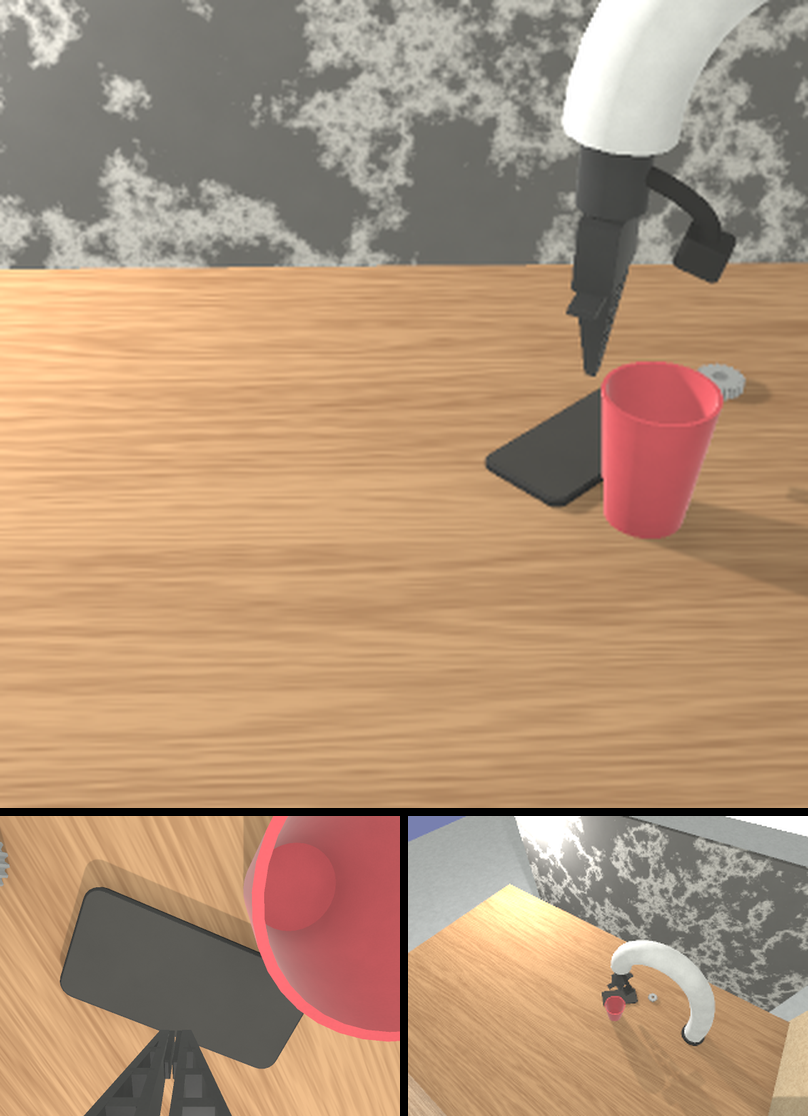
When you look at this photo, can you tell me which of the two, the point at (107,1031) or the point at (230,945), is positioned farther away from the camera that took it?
the point at (107,1031)

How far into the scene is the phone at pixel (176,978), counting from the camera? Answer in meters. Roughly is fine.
approx. 0.17 meters

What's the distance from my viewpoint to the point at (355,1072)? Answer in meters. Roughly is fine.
approx. 0.20 meters

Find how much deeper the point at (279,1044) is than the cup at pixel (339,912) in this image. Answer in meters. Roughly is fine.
approx. 0.03 meters

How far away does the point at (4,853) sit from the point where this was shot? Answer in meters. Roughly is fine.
approx. 0.16 meters

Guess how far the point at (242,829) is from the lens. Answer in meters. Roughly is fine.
approx. 0.15 meters

